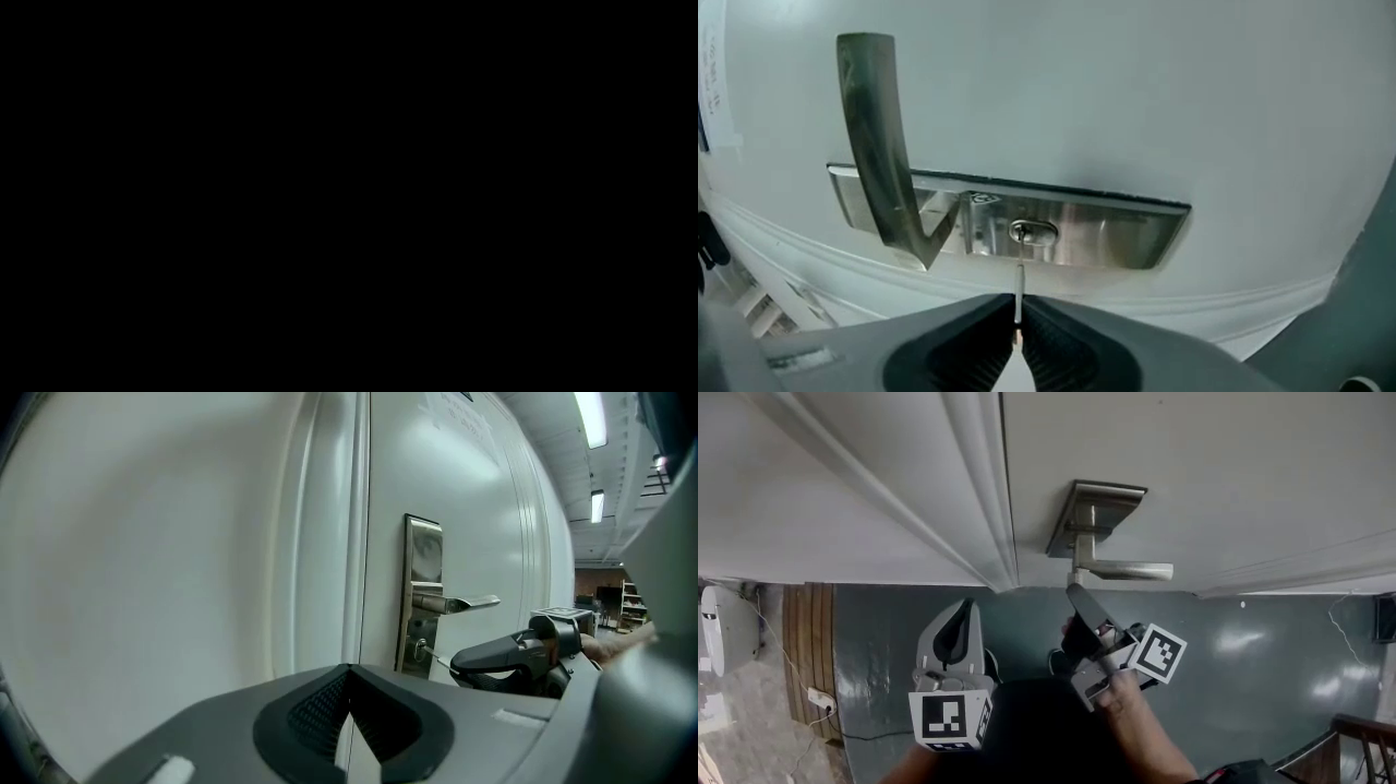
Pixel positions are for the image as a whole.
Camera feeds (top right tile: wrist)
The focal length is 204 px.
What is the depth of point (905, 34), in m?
0.100
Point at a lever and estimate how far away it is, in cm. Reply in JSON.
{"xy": [878, 144], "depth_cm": 7.7}
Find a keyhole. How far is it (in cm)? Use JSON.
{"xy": [1032, 234], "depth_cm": 15.0}
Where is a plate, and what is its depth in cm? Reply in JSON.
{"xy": [1128, 231], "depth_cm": 14.2}
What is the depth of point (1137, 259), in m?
0.155
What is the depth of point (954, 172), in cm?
14.4
